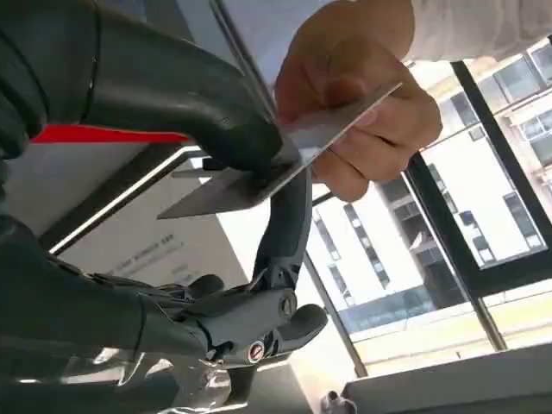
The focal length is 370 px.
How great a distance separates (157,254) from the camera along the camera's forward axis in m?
2.339

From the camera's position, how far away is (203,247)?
221.7 cm

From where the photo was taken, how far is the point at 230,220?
223.1 centimetres

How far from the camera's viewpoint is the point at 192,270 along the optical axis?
7.373 ft

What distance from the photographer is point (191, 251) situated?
224.6cm
